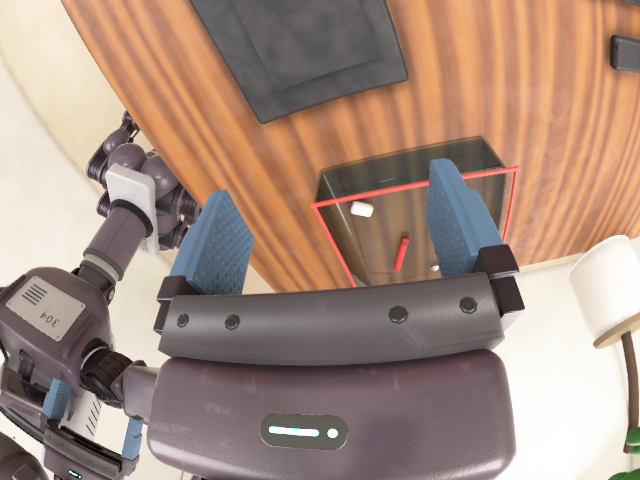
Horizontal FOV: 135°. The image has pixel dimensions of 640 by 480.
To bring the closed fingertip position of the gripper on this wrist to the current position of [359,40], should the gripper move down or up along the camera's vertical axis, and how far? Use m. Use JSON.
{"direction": "up", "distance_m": 0.216}

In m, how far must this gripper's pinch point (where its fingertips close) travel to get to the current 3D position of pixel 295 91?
0.261

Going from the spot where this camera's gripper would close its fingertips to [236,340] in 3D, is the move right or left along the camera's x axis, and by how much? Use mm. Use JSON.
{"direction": "left", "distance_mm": 27}

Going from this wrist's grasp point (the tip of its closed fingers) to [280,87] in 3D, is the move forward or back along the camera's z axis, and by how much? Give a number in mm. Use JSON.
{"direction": "forward", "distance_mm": 182}

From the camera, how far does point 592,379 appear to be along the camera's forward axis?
1013 mm

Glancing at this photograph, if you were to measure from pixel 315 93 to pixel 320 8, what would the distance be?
11.5 centimetres

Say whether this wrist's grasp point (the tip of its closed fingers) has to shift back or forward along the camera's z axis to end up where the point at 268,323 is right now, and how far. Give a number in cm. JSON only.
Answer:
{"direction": "back", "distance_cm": 6.4}

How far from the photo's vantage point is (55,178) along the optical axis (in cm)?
119.9

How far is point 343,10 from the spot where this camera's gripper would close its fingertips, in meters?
0.261

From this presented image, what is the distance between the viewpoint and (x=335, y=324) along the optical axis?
0.063 metres

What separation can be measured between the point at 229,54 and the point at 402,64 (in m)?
0.220

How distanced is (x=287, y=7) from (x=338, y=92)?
13.0 centimetres

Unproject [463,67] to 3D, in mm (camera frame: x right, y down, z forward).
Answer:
(192, -231, 276)

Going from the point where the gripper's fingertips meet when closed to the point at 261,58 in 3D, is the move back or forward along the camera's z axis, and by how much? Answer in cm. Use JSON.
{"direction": "forward", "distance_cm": 15.1}

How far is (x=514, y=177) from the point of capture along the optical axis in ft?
0.949

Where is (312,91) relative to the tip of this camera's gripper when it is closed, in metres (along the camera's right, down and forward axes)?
(-0.015, -0.176, 0.187)

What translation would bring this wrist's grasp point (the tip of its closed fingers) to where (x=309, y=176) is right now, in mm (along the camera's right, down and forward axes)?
(-23, -90, 323)

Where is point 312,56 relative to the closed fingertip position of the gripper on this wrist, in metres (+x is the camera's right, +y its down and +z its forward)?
(-0.014, -0.205, 0.147)

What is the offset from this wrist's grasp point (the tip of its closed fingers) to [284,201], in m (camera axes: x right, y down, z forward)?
(-0.072, -0.054, 0.373)

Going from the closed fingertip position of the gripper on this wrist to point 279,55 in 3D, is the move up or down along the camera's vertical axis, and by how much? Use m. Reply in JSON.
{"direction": "up", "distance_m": 0.209}
